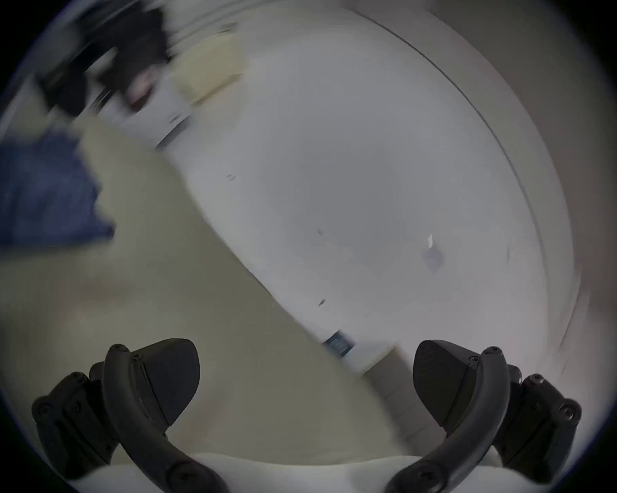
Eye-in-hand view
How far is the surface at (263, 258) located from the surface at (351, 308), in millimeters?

634

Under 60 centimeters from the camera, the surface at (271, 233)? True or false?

false

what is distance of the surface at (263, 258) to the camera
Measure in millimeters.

1125

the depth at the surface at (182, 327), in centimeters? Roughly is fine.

35

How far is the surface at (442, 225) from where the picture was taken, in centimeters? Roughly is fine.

118

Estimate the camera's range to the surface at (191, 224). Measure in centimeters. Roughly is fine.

80

